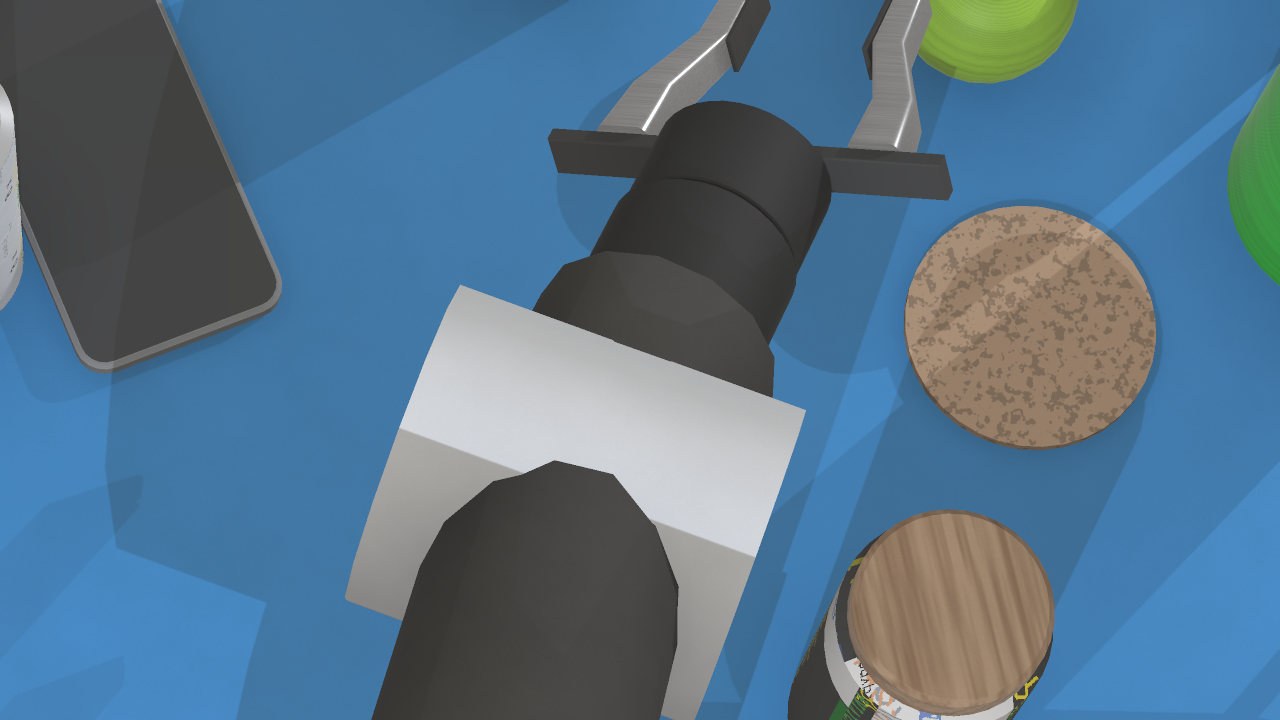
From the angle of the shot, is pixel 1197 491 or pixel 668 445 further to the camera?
pixel 1197 491

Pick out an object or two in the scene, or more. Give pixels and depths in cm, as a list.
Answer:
- jar (931, 626): 151.2 cm

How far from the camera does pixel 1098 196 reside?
1719 millimetres

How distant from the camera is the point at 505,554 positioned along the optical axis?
1.375 m

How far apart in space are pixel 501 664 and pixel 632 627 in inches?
2.06

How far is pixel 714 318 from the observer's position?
146.9cm

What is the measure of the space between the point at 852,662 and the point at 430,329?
0.231 m

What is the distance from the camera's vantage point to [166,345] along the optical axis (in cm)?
166.2

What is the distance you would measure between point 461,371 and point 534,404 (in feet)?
0.075

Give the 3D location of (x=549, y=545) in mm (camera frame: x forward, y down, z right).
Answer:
(1378, 52, -25)

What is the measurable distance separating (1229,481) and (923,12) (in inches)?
8.39

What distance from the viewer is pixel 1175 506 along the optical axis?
1686mm

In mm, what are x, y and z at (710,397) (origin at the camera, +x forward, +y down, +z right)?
(1435, 11, 20)

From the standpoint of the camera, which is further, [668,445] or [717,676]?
[717,676]

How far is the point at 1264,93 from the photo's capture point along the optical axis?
1681 millimetres

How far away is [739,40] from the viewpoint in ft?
5.257

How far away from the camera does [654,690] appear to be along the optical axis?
137.1 cm

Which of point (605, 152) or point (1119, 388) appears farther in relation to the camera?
point (1119, 388)
